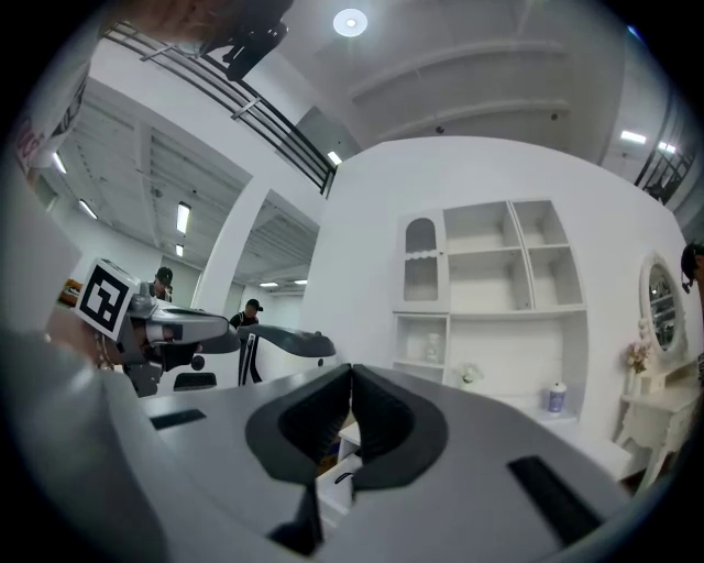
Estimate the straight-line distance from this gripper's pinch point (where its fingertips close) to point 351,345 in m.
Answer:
1.23

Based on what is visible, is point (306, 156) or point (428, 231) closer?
point (428, 231)

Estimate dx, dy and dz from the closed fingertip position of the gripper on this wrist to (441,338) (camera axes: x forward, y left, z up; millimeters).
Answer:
(671, -466, -240)

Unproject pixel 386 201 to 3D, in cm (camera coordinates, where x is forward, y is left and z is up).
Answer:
(156.8, -34.0, 81.4)

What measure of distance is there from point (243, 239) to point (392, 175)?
1.68 m

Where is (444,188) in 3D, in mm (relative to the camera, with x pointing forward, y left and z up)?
(1242, -810, 825)

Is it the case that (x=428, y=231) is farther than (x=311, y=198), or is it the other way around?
(x=311, y=198)

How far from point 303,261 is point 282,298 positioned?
7.804 ft

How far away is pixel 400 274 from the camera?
0.93 metres

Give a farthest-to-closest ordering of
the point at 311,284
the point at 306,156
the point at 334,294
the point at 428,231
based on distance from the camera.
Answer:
the point at 306,156
the point at 311,284
the point at 334,294
the point at 428,231

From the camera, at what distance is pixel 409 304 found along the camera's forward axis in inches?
33.33

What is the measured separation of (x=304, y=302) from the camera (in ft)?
5.72

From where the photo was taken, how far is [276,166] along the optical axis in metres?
1.56

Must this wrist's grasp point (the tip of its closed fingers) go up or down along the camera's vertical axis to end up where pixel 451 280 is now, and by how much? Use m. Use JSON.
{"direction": "up", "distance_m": 0.059}

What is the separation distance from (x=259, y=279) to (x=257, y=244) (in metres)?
2.41

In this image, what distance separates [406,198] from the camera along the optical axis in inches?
56.72

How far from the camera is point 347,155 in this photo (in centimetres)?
383.8

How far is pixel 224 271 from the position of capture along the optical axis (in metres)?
1.13

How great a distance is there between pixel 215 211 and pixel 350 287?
269.2cm

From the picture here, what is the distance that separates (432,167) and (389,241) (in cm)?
95.0

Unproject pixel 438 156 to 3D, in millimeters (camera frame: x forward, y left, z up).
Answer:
(1405, -909, 1337)

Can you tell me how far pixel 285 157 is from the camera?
75.26 inches

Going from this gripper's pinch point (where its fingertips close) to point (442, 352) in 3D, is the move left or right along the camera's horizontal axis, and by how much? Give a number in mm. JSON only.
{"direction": "right", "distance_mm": 463}

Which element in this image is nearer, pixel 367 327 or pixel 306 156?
pixel 367 327

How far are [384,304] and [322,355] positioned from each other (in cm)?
56.6

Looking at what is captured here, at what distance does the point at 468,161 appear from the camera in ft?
3.91

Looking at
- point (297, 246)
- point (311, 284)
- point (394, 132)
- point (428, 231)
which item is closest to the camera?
point (428, 231)
